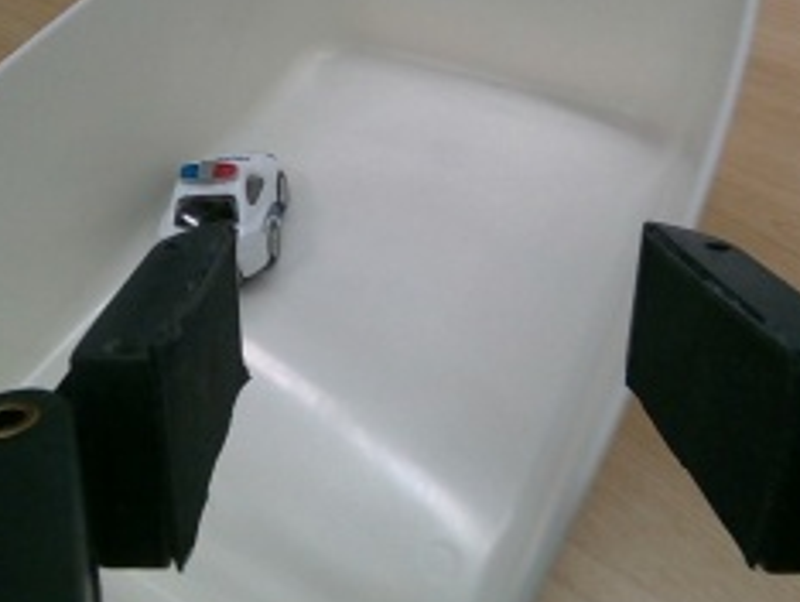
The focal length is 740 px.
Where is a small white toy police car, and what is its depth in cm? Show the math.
Position in the image: (230, 186)
Endpoints: (173, 199), (280, 220)
Size in pixels = √((280 − 173)² + (220 − 199)²) = 109 px
True size ≈ 4.1 cm
Distance = focal length × true size ÷ size in pixels = 740 × 4.1 ÷ 109 = 27.8 cm
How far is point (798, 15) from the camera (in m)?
0.357
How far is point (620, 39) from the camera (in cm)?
29.8
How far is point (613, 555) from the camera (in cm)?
21.0
